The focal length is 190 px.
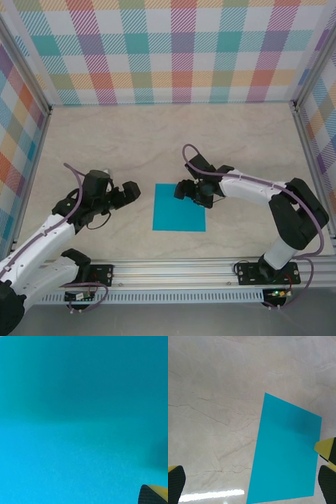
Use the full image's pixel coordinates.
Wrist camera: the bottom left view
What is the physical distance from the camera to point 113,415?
0.353 ft

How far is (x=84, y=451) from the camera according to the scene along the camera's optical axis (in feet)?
0.395

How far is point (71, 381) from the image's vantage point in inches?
4.26

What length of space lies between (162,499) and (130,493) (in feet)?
0.155

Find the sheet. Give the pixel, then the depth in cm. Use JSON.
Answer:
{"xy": [69, 419], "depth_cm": 11.6}

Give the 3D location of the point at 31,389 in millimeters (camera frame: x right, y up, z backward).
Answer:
(-34, 19, -117)

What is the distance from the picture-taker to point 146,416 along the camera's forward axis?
0.103m

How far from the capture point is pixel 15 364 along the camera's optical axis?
114 millimetres

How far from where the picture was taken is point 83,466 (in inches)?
4.88

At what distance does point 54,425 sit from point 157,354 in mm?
70

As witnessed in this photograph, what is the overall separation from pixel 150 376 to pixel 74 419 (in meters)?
0.048

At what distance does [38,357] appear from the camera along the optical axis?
0.109 meters

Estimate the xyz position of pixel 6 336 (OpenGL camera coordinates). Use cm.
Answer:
(-4.7, 5.1, -11.0)

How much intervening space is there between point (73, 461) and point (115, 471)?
0.028 m

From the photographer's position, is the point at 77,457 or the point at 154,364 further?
the point at 77,457

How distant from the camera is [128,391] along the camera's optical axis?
0.101m

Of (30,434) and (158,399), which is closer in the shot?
(158,399)

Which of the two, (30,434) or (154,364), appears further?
(30,434)
